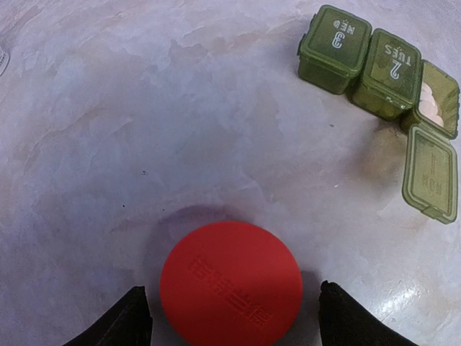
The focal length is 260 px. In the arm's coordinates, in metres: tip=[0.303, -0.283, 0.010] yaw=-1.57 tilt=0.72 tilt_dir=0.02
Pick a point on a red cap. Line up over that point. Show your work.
Red cap: pixel (230, 282)
Going straight down, the gripper lands at: (234, 299)
Error right in the picture ≈ -0.001 m
Error up in the picture ≈ 0.010 m
Picture right, in the arm's axes = (cos(yaw), sin(yaw)) = (cos(-1.57), sin(-1.57)) = (0.001, -1.000)
Picture up, in the arm's axes = (-sin(yaw), cos(yaw)) = (1.000, 0.001)
Move = error right × picture right + error up × picture up = -0.001 × (0.001, -1.000) + 0.010 × (1.000, 0.001) = (0.010, 0.001) m
Target = tip + move = (0.303, -0.283) + (0.010, 0.001) = (0.313, -0.282) m
Length of the move = √(0.010² + 0.001²) = 0.010 m
Lined up already (within 0.02 m)? 0.010 < 0.02, so yes
